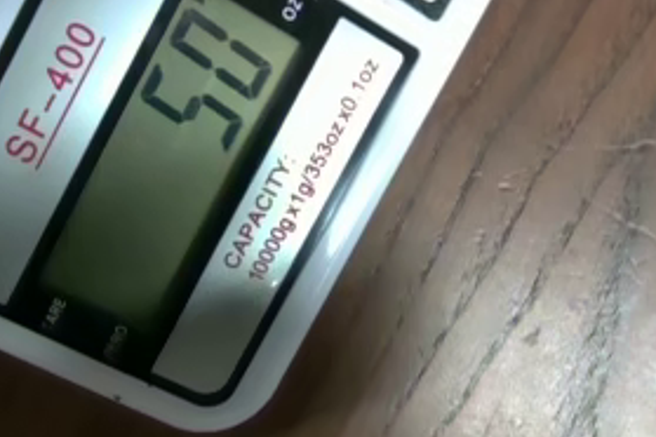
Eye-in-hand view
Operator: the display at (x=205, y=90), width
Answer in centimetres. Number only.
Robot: 1.9
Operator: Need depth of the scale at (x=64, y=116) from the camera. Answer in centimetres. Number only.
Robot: 11.8
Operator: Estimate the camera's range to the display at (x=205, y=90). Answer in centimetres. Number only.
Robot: 12.1
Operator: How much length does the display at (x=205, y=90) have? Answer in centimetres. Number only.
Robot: 5.3
